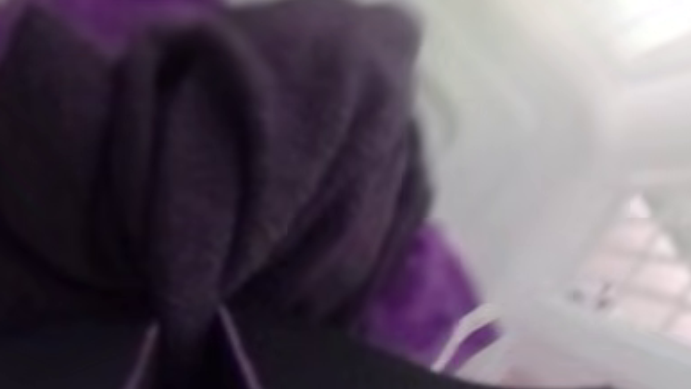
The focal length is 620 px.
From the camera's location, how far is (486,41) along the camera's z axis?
1.329 feet

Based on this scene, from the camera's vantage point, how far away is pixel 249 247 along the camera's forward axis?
95 millimetres

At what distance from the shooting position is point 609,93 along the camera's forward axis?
0.407m

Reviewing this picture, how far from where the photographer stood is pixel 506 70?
0.408 meters

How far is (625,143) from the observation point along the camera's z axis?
0.406 m

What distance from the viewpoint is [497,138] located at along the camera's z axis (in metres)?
0.409

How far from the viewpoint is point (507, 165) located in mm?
410
